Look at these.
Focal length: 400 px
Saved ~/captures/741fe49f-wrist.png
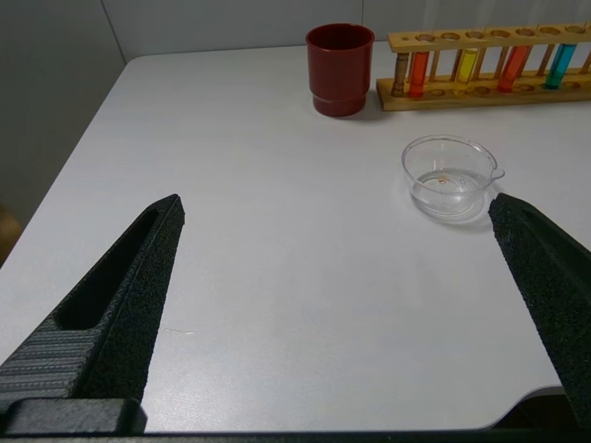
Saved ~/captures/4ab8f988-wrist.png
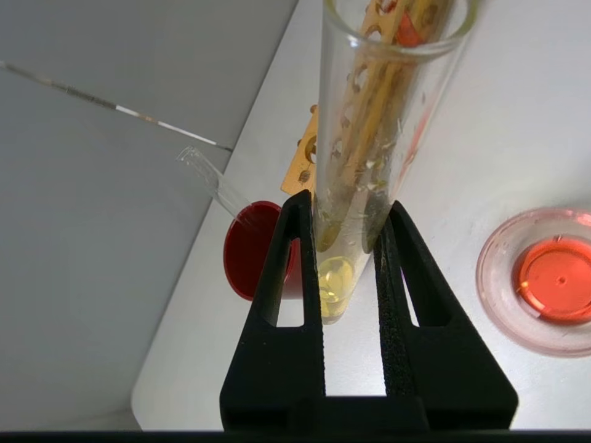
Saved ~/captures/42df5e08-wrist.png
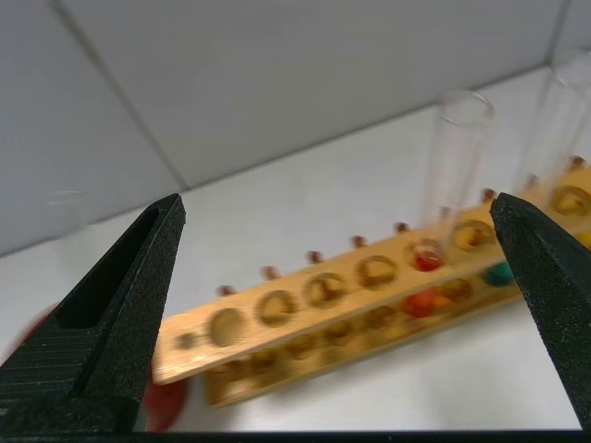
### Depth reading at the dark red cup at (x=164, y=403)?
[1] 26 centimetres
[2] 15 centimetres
1

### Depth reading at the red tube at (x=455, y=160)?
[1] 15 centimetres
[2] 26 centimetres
1

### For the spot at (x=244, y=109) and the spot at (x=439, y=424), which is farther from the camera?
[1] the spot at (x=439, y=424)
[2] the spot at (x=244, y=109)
2

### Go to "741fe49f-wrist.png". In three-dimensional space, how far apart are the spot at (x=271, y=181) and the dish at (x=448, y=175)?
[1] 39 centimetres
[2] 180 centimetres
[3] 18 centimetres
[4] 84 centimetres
3

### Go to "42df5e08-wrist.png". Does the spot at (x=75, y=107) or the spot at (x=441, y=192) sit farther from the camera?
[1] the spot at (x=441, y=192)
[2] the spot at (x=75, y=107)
2

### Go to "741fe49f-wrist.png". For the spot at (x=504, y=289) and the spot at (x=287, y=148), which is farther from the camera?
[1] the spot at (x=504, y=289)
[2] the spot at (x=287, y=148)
2

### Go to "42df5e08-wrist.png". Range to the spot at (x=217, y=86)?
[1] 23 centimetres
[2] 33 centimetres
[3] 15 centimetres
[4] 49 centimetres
2

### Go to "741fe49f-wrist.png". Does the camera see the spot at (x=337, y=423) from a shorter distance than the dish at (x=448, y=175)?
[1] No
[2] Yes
2

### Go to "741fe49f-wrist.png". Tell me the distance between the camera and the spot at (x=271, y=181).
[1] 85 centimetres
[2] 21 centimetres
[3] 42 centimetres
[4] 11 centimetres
3

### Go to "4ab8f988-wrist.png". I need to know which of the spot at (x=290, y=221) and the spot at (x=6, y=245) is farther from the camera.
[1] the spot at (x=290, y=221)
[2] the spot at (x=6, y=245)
2

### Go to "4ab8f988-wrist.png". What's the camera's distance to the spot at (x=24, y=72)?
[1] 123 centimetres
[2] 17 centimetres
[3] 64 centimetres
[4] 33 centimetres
4

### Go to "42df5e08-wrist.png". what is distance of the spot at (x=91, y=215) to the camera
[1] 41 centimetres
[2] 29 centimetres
1

